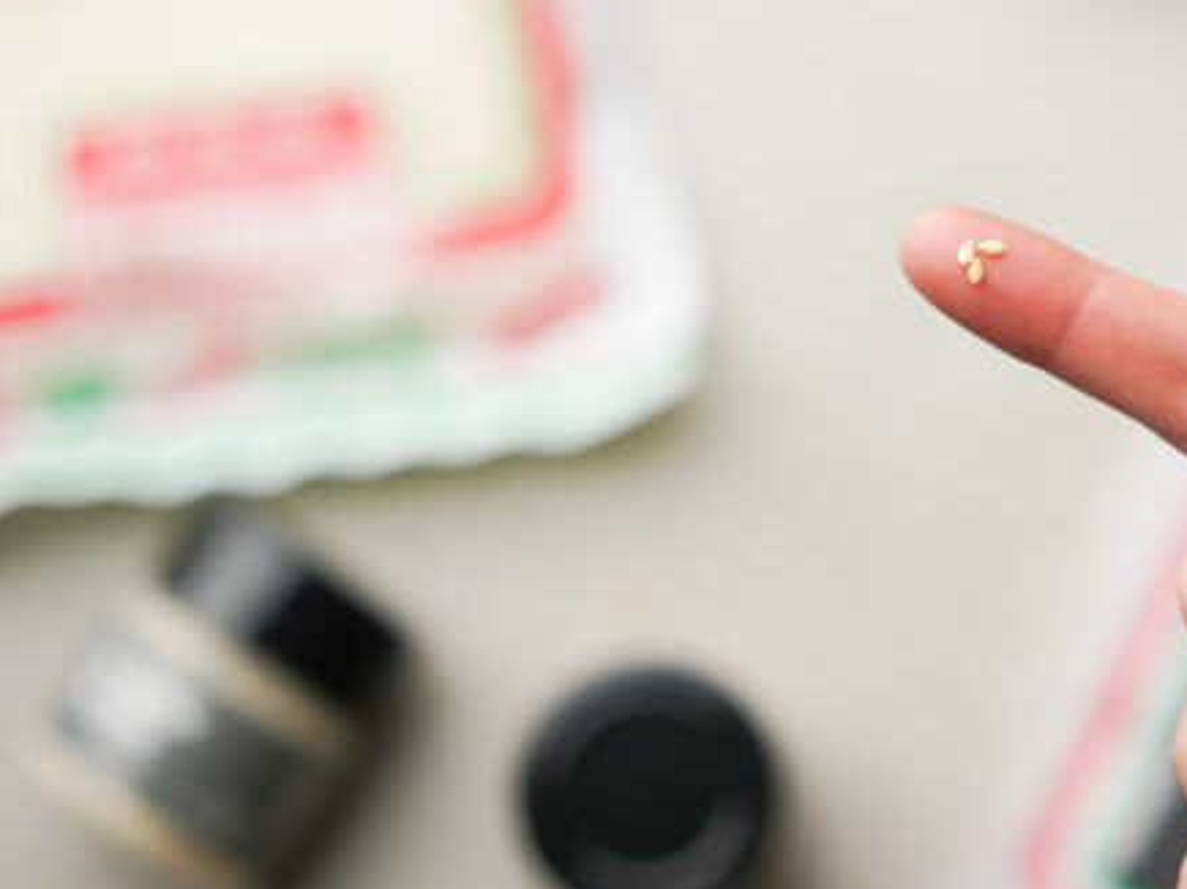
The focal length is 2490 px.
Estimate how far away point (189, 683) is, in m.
0.411
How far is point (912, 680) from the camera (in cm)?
44.5
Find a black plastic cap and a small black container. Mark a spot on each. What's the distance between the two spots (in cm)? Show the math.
Black plastic cap: pixel (650, 797), depth ≈ 41.2 cm
Small black container: pixel (222, 707), depth ≈ 41.1 cm
Offset in the image plane ≈ 7.2 cm
Depth offset = 41.2 − 41.1 = 0.1 cm
Total distance = √(offset in the image plane² + depth offset²) = √(7.2² + 0.1²) = 7.2 cm
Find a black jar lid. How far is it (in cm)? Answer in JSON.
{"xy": [282, 604], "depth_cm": 41.4}
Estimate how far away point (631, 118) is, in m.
0.456
